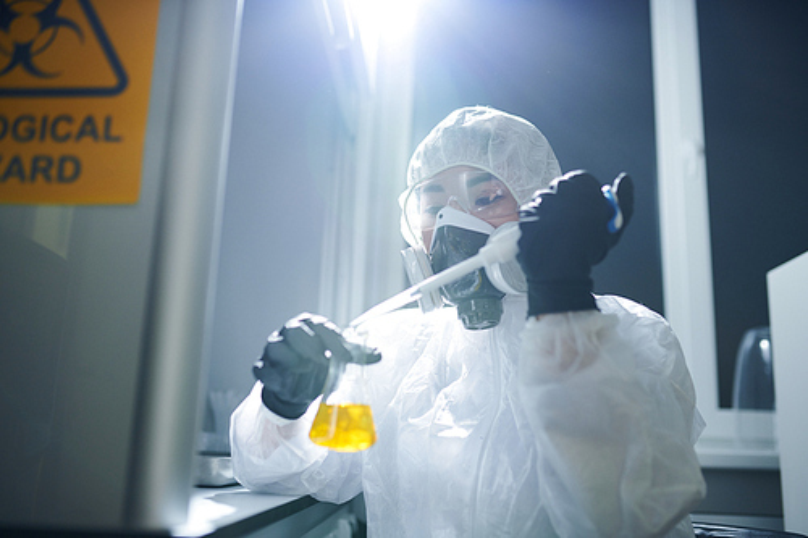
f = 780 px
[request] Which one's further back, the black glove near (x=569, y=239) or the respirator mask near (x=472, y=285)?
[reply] The respirator mask
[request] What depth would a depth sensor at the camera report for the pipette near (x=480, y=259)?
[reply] 60.1 cm
